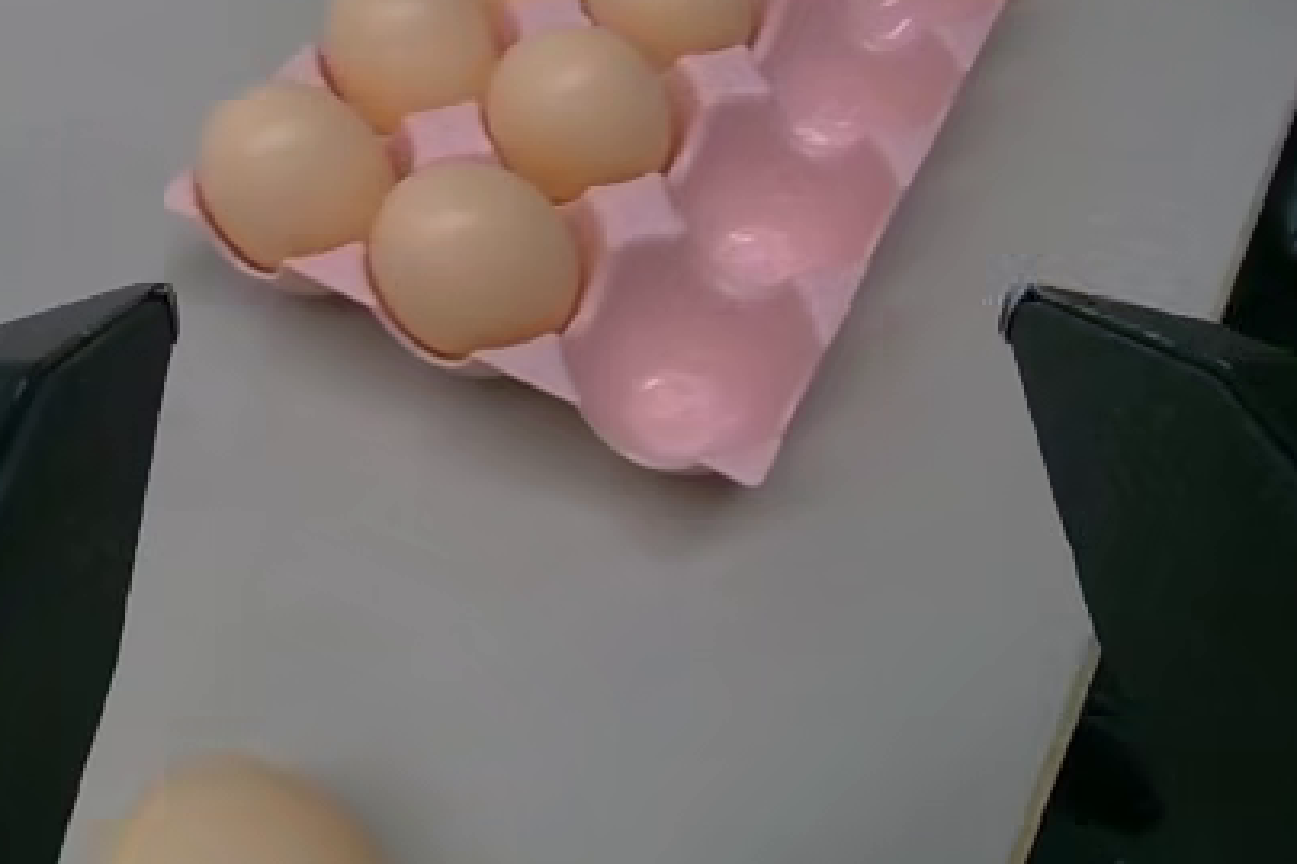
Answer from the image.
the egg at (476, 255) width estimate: 4 cm
